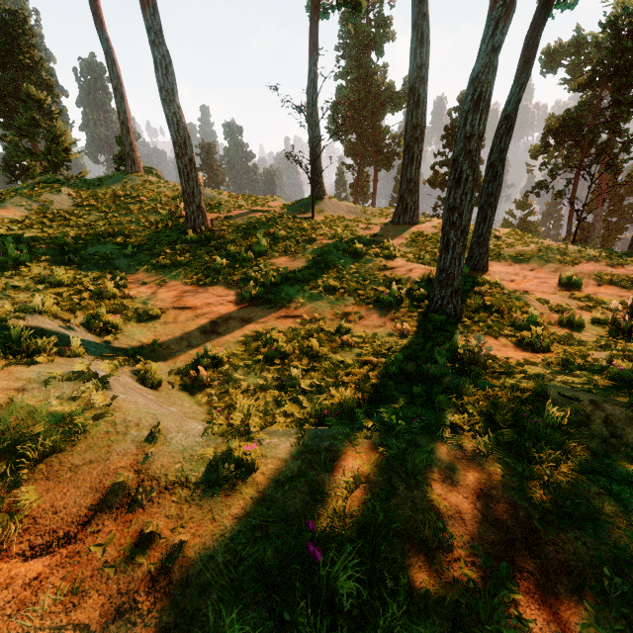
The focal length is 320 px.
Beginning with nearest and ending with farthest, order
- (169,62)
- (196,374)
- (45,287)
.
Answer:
1. (196,374)
2. (45,287)
3. (169,62)

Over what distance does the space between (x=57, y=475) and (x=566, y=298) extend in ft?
41.3

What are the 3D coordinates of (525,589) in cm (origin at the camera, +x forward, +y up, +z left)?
(202, -174, -133)

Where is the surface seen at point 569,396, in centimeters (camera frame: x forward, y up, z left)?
(354, -89, -283)

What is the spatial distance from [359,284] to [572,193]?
36054 millimetres

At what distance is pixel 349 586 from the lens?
1.69 metres

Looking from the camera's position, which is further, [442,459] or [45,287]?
[45,287]

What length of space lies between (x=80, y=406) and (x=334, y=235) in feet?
38.2

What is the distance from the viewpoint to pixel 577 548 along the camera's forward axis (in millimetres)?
2244

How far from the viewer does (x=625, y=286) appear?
10.9 metres

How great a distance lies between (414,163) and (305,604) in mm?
18514

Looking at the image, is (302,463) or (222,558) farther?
(302,463)

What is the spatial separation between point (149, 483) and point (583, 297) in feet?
41.0

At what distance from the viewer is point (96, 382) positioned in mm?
3572

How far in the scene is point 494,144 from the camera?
10.8 meters

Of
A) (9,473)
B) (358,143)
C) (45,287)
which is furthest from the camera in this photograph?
(358,143)

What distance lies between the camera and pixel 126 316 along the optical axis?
25.1 ft

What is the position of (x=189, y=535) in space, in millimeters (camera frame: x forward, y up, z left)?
(2070, -1433, 831)

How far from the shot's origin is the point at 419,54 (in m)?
14.9

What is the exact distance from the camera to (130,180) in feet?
65.8

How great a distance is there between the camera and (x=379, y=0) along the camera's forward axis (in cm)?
4725

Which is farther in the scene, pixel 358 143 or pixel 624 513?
pixel 358 143

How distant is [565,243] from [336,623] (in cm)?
1945
